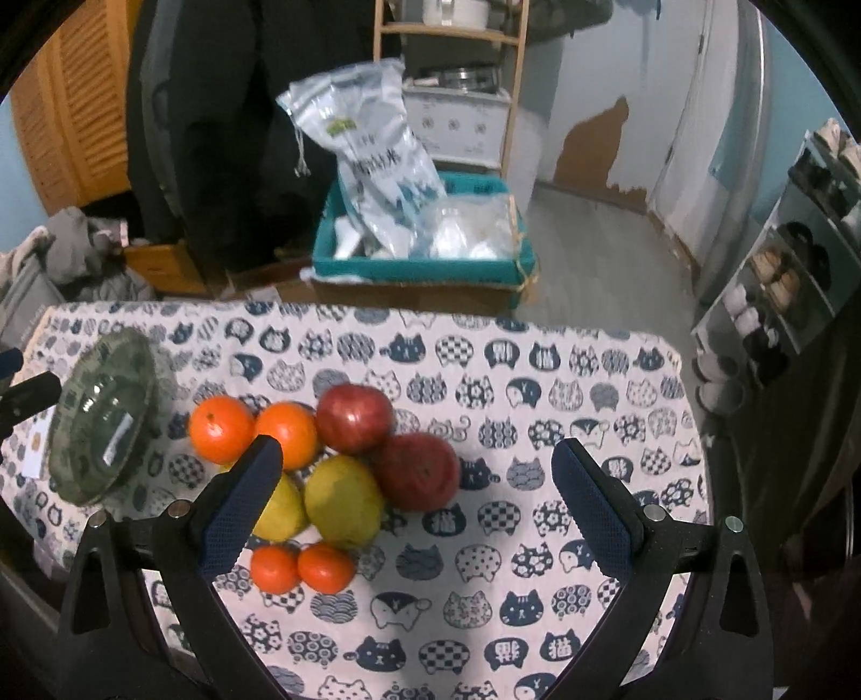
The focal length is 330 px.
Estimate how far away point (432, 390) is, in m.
0.34
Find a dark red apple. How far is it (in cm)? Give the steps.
Position in the image: (354, 417)
Opposite edges: (316, 413), (393, 426)
Span in pixels = sqrt((393 - 316)^2 + (426 - 413)^2) = 78 px
Actual span: about 6.6 cm
Distance = focal length * actual span / span in pixels = 330 * 6.6 / 78 = 27.9 cm
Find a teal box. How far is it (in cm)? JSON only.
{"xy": [503, 273], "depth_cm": 49.9}
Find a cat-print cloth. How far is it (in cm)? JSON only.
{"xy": [473, 599], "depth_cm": 22.2}
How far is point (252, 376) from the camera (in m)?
0.34
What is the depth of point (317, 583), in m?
0.20
